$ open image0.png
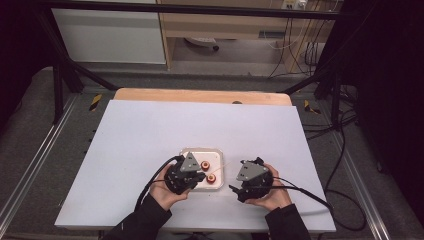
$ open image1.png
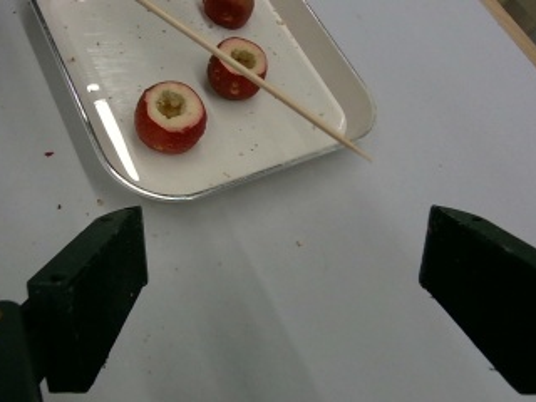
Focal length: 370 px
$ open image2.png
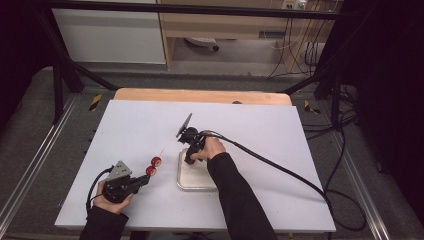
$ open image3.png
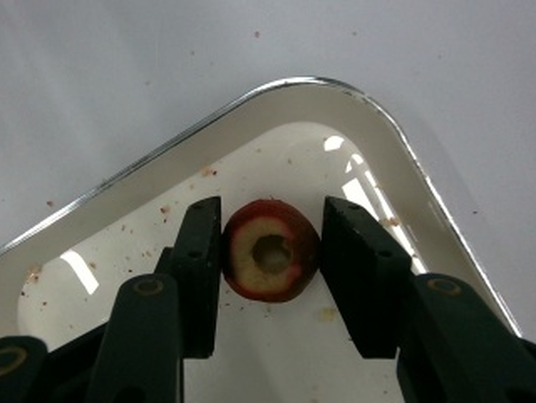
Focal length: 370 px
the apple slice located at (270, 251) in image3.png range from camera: 8.4 cm
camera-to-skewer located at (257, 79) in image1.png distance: 17.4 cm
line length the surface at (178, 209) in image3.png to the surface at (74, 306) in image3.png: 5.1 cm
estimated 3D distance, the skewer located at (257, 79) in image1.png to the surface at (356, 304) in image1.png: 11.6 cm
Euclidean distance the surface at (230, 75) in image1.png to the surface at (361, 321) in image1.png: 13.0 cm
